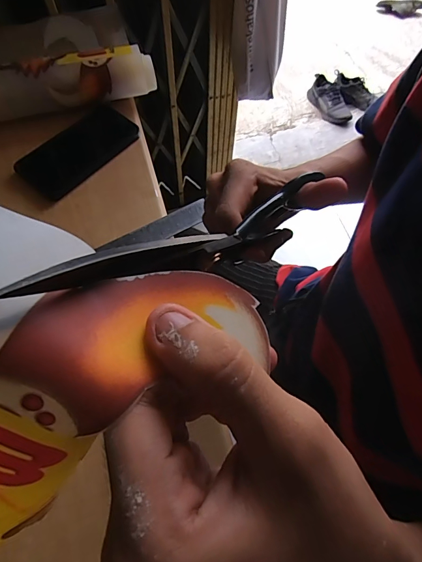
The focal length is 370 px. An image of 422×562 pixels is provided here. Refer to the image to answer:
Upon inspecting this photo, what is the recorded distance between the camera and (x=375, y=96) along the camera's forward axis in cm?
161.2

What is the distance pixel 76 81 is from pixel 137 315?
46.9 centimetres

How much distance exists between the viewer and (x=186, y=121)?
1004 millimetres

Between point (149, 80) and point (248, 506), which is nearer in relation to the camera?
point (248, 506)

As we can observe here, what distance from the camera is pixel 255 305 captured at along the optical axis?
0.133 metres

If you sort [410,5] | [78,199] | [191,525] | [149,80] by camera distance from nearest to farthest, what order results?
[191,525]
[78,199]
[149,80]
[410,5]

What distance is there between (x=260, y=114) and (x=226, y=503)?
1.686 metres

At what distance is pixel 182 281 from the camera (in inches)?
5.05

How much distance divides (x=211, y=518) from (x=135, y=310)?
6.1 cm

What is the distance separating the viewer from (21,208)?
44.2 centimetres

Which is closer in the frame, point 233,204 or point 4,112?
point 233,204

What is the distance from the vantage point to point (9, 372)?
92 mm

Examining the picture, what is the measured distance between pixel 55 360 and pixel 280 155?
1496 mm

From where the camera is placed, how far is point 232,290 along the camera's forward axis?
0.429ft

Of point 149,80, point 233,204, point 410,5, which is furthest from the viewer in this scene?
point 410,5

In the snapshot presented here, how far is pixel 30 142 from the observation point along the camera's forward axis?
1.586ft

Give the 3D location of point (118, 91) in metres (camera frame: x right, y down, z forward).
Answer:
(-0.127, -0.261, 0.494)

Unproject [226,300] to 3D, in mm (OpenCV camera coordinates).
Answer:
(5, 7, 129)

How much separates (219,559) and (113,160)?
469 mm

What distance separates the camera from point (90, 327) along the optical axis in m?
0.107

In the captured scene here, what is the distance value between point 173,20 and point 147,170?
1.582ft

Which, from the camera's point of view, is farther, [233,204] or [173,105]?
[173,105]

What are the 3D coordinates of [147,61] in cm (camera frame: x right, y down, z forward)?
(-8.8, -30.7, 50.0)
